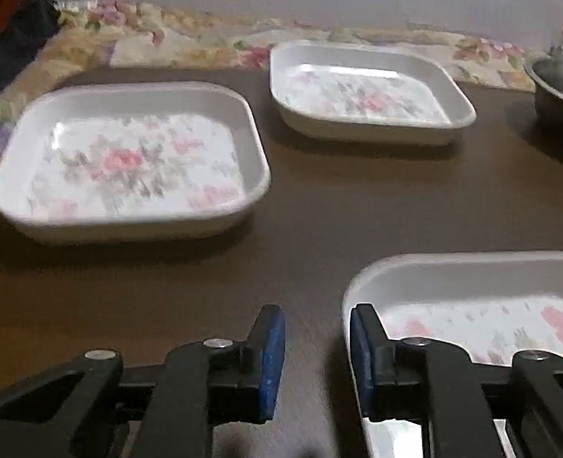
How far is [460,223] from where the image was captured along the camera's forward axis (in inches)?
11.39

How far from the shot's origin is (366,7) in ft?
6.742

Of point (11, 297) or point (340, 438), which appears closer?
point (340, 438)

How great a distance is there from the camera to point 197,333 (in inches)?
8.47

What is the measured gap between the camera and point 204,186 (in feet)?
0.974

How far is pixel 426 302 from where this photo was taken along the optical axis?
219 mm

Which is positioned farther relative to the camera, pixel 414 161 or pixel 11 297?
pixel 414 161

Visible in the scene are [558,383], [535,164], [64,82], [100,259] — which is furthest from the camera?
[64,82]

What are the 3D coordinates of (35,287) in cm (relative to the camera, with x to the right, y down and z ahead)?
(-11.2, 2.8, 22.7)

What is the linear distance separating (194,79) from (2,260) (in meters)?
0.239

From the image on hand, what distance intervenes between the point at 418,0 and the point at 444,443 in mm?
2258

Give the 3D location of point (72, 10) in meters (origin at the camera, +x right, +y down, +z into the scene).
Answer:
(-0.524, -0.526, 1.184)

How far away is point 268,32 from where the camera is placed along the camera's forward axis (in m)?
1.354

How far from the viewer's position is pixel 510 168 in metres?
0.345

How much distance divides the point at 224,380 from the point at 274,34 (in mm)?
1352

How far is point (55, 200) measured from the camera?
27.7 cm

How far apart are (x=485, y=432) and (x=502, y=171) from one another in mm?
303

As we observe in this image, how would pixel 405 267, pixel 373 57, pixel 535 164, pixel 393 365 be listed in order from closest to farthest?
pixel 393 365 < pixel 405 267 < pixel 535 164 < pixel 373 57

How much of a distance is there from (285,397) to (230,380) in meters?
0.095

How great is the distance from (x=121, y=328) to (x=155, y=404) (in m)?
0.140

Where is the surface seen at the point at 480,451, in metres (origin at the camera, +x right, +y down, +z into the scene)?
(0.027, 0.031, 0.066)

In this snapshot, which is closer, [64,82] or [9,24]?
[64,82]

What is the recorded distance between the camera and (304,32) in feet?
4.475
